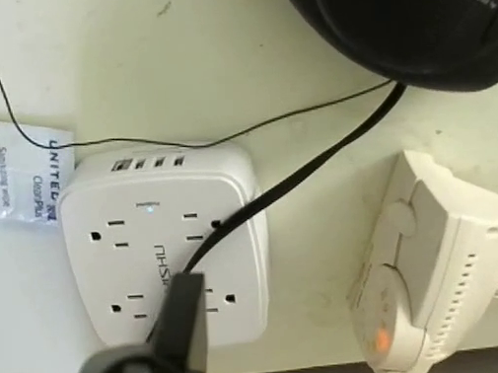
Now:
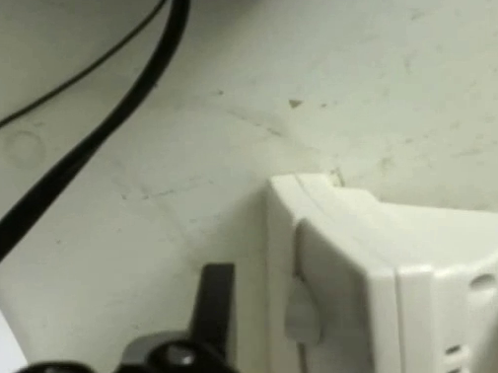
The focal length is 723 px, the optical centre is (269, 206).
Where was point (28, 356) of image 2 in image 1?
[266, 227]
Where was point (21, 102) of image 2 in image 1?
[303, 106]
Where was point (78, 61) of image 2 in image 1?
[337, 92]
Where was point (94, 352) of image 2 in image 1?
[300, 232]
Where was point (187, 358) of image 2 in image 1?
on the gripper
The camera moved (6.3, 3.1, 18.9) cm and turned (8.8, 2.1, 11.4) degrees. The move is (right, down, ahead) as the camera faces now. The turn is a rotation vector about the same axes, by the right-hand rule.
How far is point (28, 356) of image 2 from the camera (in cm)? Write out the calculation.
Match in image 1: (266, 227)
Lens distortion: small
Without the rotation = (266, 227) rotated by (-8.8, -2.1, -11.4) degrees = (255, 342)
Shift in x = 255 - 28 = 227 px
Pixels from centre = 255 - 269 = -14 px
Depth = (focal length * move right - pixels from centre * move ahead) / shift = (723 * 6.3 - (-14) * 18.9) / 227 = (4554.9 - (-264.6)) / 227 = 4819.5 / 227 = 21.2 cm
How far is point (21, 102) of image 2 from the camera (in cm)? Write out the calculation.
Match in image 1: (303, 106)
Lens distortion: small
Without the rotation = (303, 106) rotated by (-8.8, -2.1, -11.4) degrees = (267, 215)
Shift in x = 267 - 21 = 246 px
Pixels from centre = 267 - 269 = -2 px
Depth = (focal length * move right - pixels from centre * move ahead) / shift = (723 * 6.3 - (-2) * 18.9) / 246 = (4554.9 - (-37.8)) / 246 = 4592.7 / 246 = 18.7 cm
